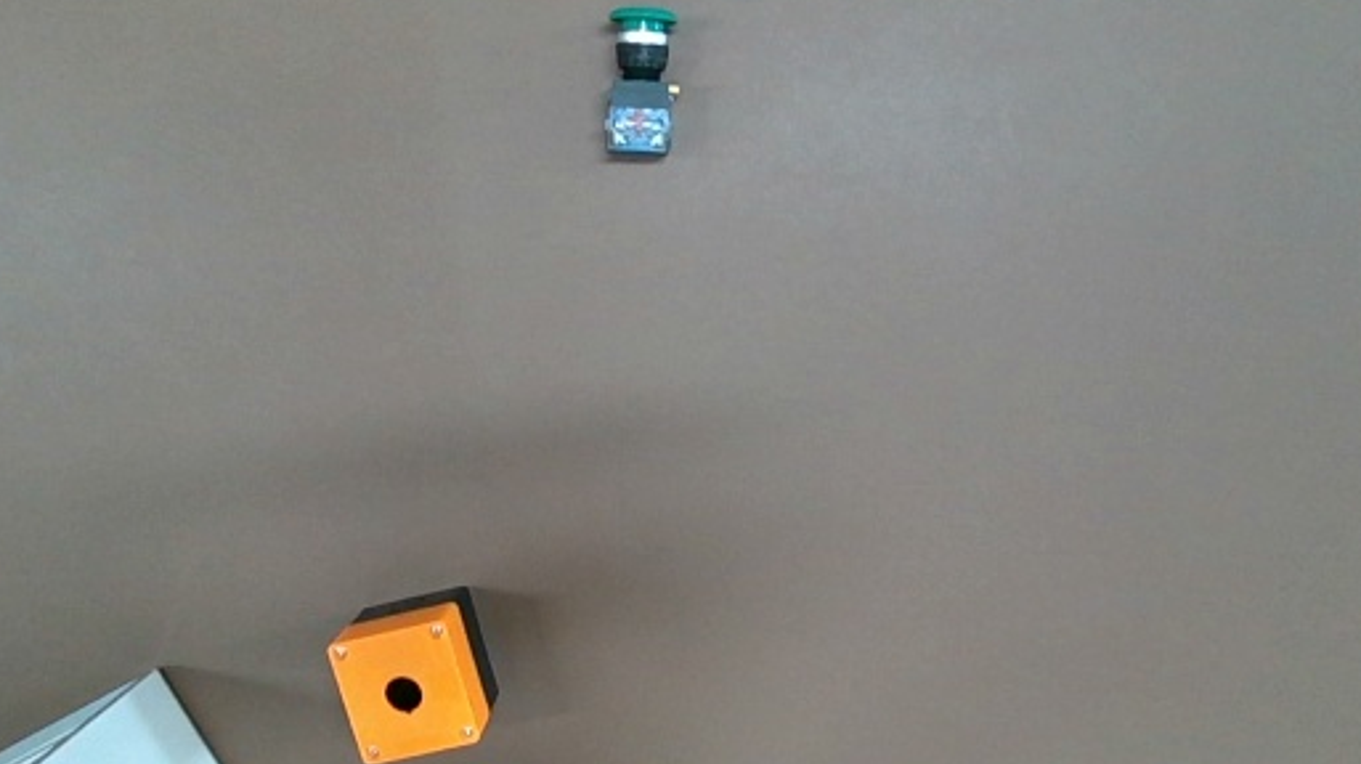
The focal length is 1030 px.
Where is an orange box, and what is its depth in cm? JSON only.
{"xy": [409, 664], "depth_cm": 59.4}
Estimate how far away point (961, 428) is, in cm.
62.5
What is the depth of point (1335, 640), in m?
0.645
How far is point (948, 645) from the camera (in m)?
0.651
